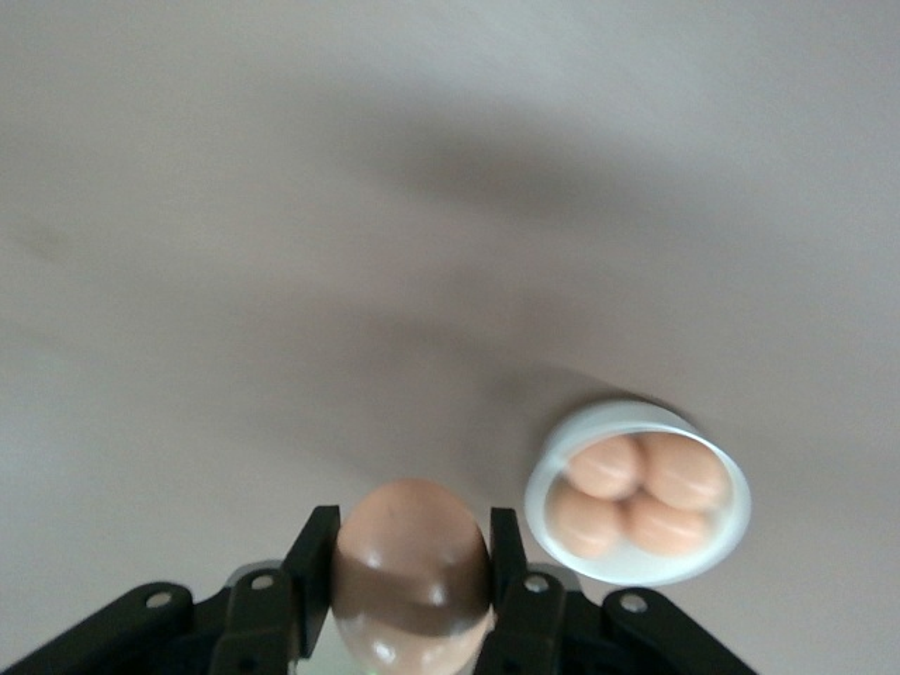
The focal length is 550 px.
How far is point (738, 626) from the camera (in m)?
0.40
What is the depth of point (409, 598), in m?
0.12
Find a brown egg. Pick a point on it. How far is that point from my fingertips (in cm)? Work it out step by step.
Where the fingertips would meet: pixel (417, 537), depth ≈ 16.4 cm
Brown egg: pixel (685, 477), depth ≈ 29.5 cm
Forward = object depth - fingertip depth = 29.5 - 16.4 = 13.1 cm
Right of the fingertips ≈ 13.7 cm
Down from the fingertips ≈ 1.5 cm
Straight-line distance = √(forward² + right² + down²) = √(13.1² + 13.7² + 1.5²) = 19.0 cm
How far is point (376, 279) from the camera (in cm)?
32.2
